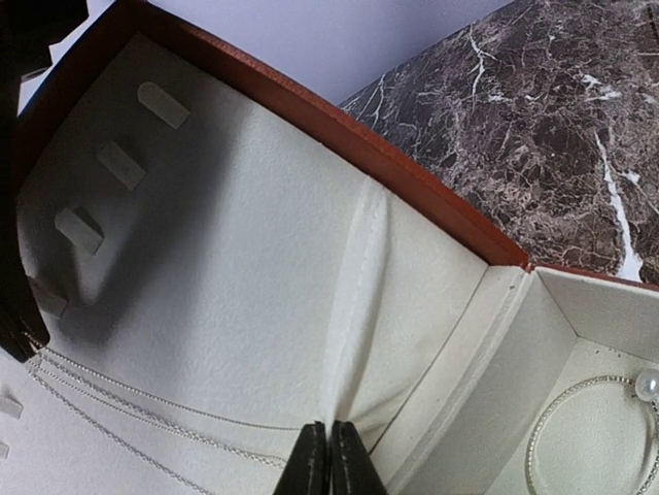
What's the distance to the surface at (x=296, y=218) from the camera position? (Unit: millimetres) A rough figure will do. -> 104 millimetres.
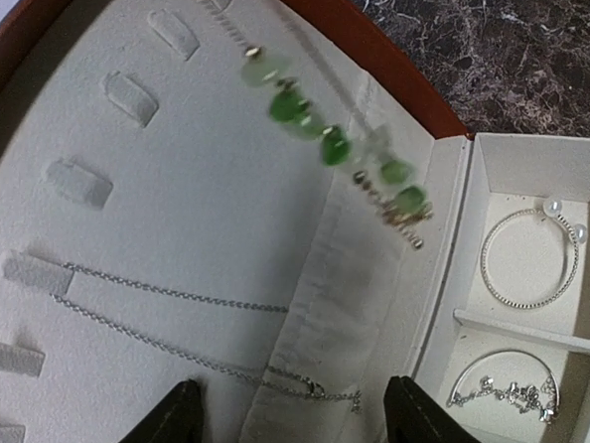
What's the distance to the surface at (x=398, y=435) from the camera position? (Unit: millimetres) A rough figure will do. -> 70 millimetres.
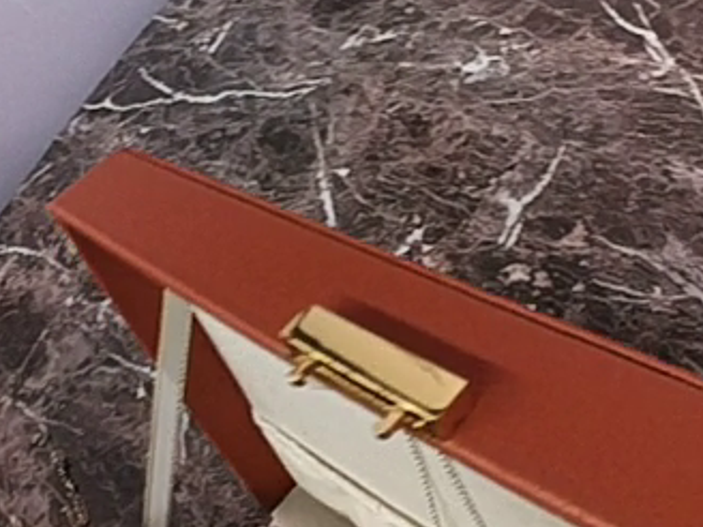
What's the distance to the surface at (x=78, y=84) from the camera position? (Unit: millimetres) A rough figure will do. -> 725 millimetres.
